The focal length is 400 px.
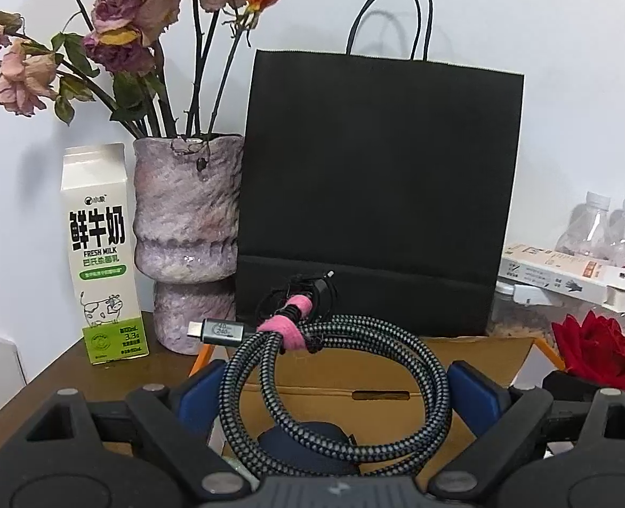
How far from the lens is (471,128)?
0.318 metres

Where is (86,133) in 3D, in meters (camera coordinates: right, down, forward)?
(-0.334, -0.178, 0.499)

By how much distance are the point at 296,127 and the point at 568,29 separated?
0.369m

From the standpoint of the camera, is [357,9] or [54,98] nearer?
[54,98]

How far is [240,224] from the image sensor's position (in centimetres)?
38.0

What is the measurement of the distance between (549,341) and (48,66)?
0.571 m

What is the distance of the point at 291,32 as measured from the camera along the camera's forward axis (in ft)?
1.386

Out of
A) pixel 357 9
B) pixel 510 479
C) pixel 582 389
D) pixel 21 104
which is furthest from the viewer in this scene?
pixel 357 9

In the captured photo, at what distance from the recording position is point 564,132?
40.2cm

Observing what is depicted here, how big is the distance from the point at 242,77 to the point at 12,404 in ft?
1.479

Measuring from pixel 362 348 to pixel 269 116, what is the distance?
25.7cm

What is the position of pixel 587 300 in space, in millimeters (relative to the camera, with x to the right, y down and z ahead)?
(259, 42, 310)

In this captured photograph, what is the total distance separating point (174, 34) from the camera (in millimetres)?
440

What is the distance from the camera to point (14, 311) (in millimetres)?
625

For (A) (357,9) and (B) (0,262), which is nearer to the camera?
(A) (357,9)

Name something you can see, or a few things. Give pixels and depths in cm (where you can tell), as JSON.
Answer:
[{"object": "dark blue pouch", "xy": [299, 457]}, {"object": "coiled grey braided cable", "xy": [379, 327]}, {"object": "rose", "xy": [595, 351], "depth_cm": 14.5}, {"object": "milk carton", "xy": [99, 255], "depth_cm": 36.6}, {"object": "black paper bag", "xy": [379, 190], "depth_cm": 35.2}]

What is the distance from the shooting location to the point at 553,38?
370 millimetres

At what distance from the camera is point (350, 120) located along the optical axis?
34.2 cm
